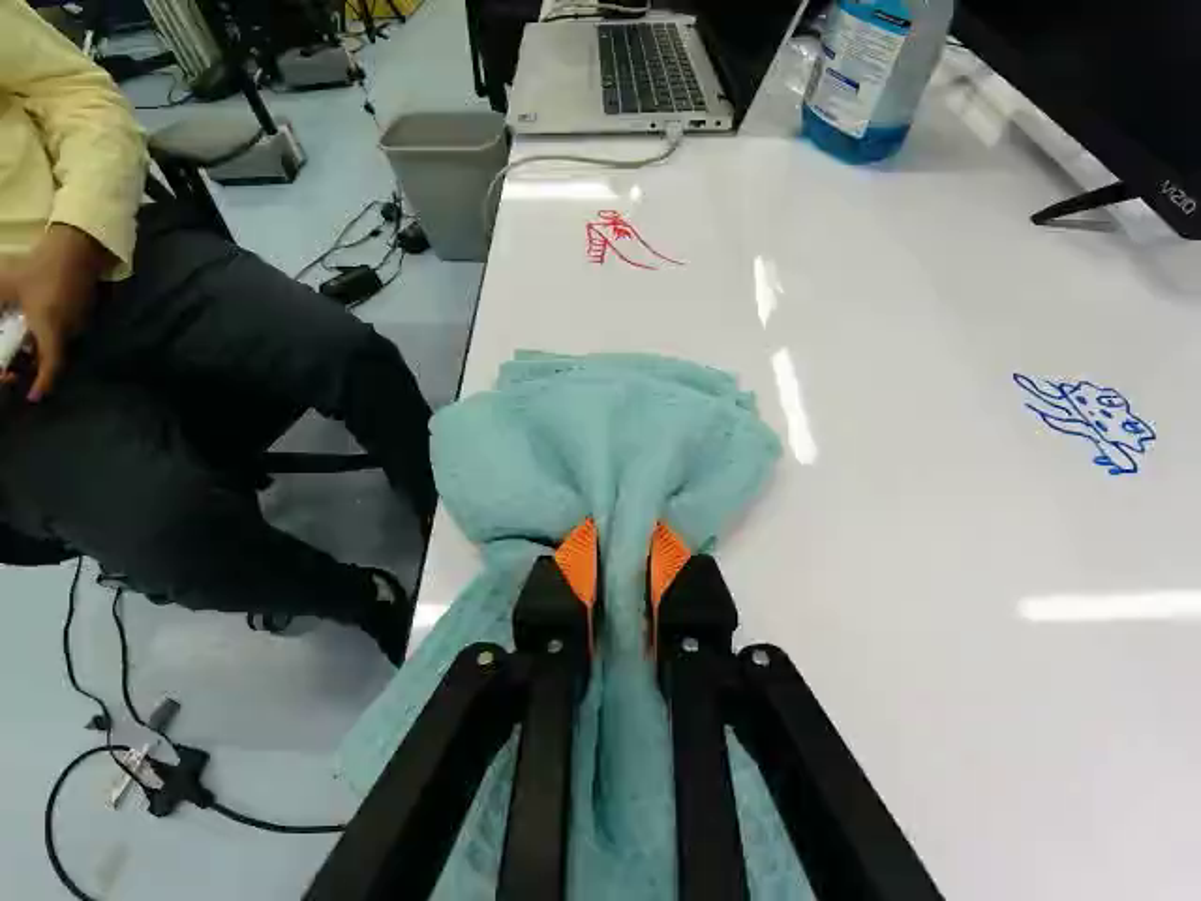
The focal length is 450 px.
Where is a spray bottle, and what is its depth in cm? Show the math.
Position in the image: (867, 77)
Endpoints: (821, 57), (925, 89)
Span in pixels = sqrt((925 - 821)^2 + (89 - 57)^2) = 109 px
True span: about 9.2 cm
Depth = focal length * true span / span in pixels = 450 * 9.2 / 109 = 38.0 cm
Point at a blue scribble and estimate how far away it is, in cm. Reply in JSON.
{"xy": [1089, 419], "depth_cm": 25.6}
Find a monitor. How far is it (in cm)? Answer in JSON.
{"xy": [1108, 96], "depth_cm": 32.9}
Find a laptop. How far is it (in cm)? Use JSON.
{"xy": [629, 77], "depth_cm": 48.5}
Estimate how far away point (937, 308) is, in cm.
30.6
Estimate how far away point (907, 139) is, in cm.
43.9
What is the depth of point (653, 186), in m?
0.390
